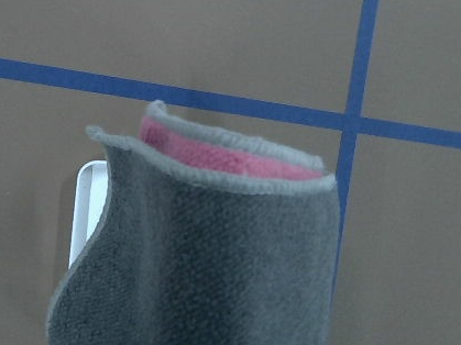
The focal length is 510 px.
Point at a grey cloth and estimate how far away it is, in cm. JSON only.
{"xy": [198, 279], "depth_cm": 14.6}
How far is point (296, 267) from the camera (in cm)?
15.0
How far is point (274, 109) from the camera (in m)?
0.297
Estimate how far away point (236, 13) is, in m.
0.290
